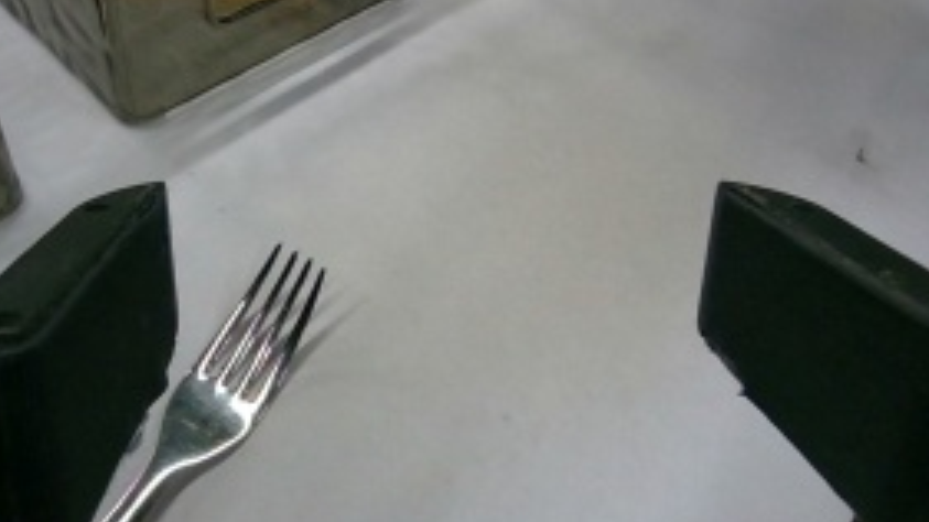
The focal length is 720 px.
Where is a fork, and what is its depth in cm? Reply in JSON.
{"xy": [219, 398], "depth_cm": 19.8}
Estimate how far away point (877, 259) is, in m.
0.074
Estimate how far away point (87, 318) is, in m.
0.072
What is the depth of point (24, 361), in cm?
6.2
